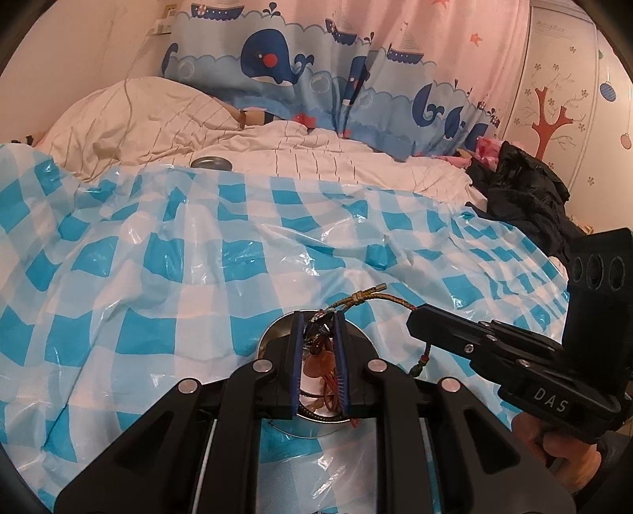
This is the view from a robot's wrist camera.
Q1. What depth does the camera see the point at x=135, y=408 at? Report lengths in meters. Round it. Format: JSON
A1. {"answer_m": 0.12}

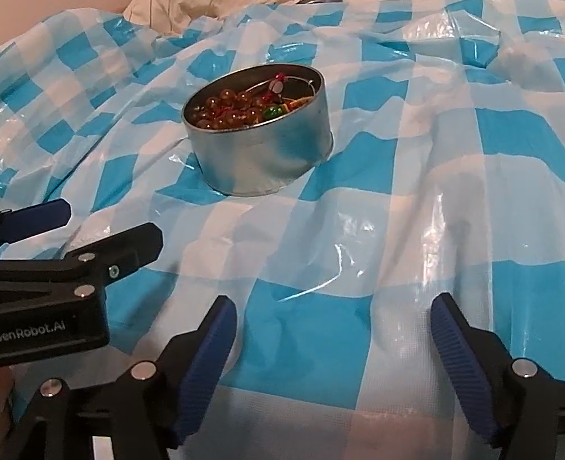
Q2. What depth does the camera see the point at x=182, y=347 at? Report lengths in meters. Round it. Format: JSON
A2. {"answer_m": 0.09}

